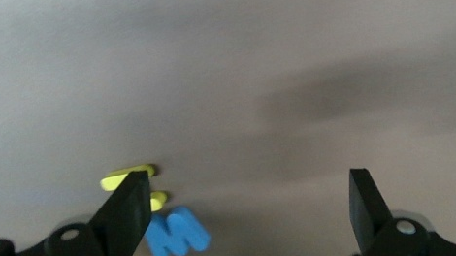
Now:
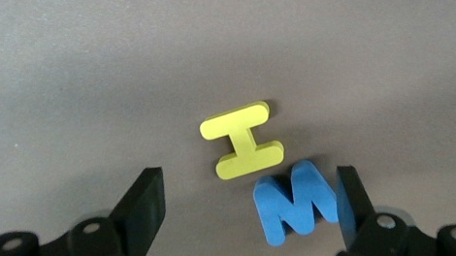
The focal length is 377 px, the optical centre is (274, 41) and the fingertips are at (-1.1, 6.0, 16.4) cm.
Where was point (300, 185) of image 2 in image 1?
[175, 225]
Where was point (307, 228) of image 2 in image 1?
[181, 252]
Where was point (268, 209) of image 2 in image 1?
[154, 238]
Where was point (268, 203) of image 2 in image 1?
[153, 234]
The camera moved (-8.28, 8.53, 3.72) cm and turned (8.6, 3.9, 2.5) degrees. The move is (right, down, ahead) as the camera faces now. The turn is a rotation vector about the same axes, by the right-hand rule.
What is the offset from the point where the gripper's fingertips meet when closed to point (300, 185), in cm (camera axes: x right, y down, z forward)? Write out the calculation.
Same point in image 1: (175, 225)
Lens distortion: small
Corrected for the turn = (175, 225) rotated by (-8.6, -3.9, -2.5) degrees = (147, 312)
Parallax in x = 147 - 300 = -153 px
Pixels from centre = 147 - 274 = -127 px
Depth = (focal length * move right - pixels from centre * move ahead) / parallax = (377 * (-8.28) - (-127) * 3.72) / (-153) = (-3121.56 - (-472.44)) / (-153) = -2649.12 / (-153) = 17.3 cm
Right of the camera = (x - centre x) * depth / focal length = (300 - 274) * 17.3 / 377 = 1.2 cm
Down from the camera = (y - centre y) * depth / focal length = (185 - 41) * 17.3 / 377 = 6.6 cm
From the fingertips = (right, down, depth) - fingertips = (1.2, 6.6, 17.3) - (-1.1, 6.0, 16.4) = (2.3, 0.6, 0.9) cm
Between the fingers? maybe
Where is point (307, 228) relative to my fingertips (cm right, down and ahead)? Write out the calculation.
Same point in image 1: (181, 252)
Lens distortion: small
Corrected for the turn = (181, 252) rotated by (-8.6, -3.9, -2.5) degrees = (154, 344)
Parallax in x = 154 - 307 = -153 px
Pixels from centre = 154 - 274 = -120 px
Depth = (focal length * move right - pixels from centre * move ahead) / parallax = (377 * (-8.28) - (-120) * 3.72) / (-153) = (-3121.56 - (-446.4)) / (-153) = -2675.16 / (-153) = 17.5 cm
Right of the camera = (x - centre x) * depth / focal length = (307 - 274) * 17.5 / 377 = 1.5 cm
Down from the camera = (y - centre y) * depth / focal length = (228 - 41) * 17.5 / 377 = 8.7 cm
From the fingertips = (right, down, depth) - fingertips = (1.5, 8.7, 17.5) - (-1.1, 6.0, 16.4) = (2.6, 2.7, 1.1) cm
Between the fingers? no
